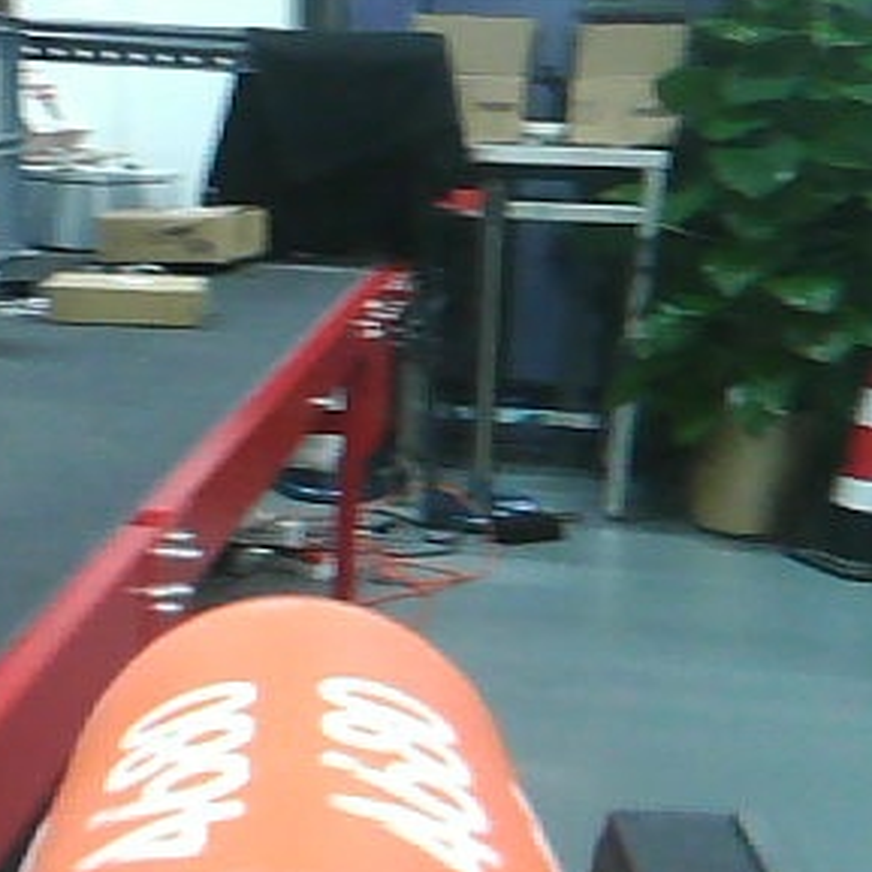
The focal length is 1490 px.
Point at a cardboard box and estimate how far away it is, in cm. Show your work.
Position in the image: (134, 236)
Edges: (98, 236), (267, 236)
Size in pixels = 267 - 98 = 169 px
Real size ~ 32.2 cm
Depth = focal length * real size / size in pixels = 1490 * 32.2 / 169 = 283.9 cm
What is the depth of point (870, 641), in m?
3.08
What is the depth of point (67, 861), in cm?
11.4
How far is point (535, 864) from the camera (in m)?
0.11
